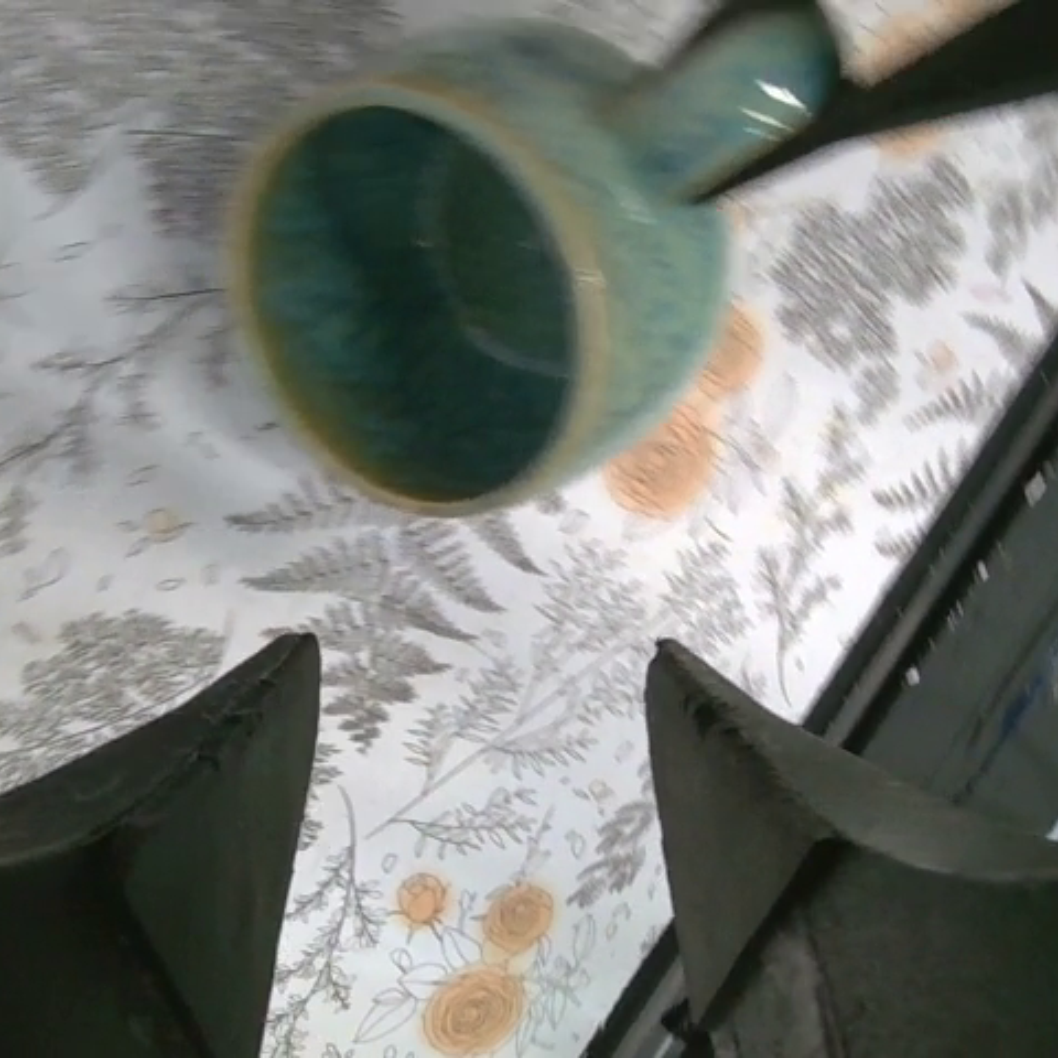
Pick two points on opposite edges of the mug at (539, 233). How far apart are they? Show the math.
Actual span ~ 13.2 cm
Edges: (274, 389), (837, 59)
Apparent span = sqrt((837 - 274)**2 + (389 - 59)**2) = 653 px
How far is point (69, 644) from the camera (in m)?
0.275
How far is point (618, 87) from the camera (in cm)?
17.5
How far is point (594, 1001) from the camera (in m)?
0.369
